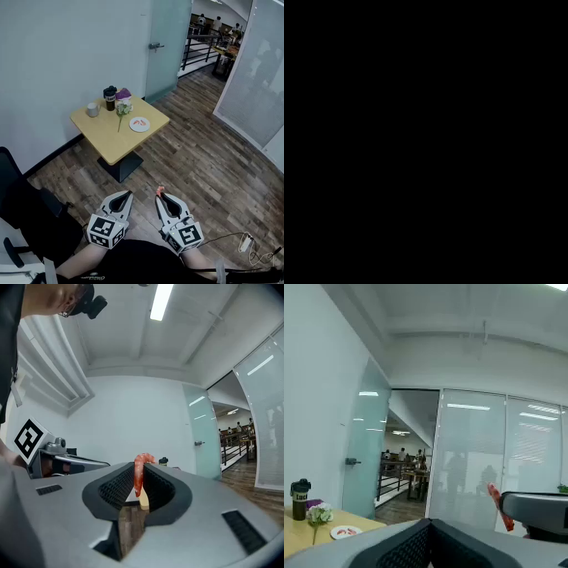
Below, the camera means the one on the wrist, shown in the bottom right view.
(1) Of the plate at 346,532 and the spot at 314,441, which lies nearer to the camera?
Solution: It looks like the plate at 346,532 is nearer.
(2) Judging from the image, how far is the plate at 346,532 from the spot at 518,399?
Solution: approx 272.4 centimetres
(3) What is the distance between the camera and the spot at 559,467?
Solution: 182.8 centimetres.
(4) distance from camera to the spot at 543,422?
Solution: 205.0 centimetres, roughly.
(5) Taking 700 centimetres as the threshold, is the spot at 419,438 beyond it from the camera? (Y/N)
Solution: N.
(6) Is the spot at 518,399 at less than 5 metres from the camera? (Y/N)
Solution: Y.
